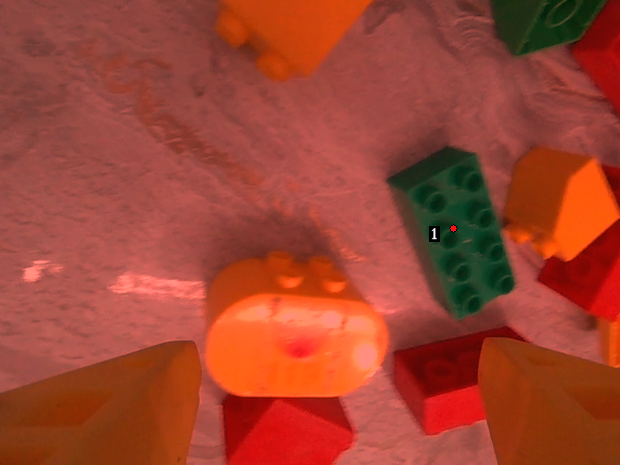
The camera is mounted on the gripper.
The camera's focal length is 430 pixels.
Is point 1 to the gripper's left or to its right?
right

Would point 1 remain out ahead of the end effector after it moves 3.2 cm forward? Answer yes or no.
yes

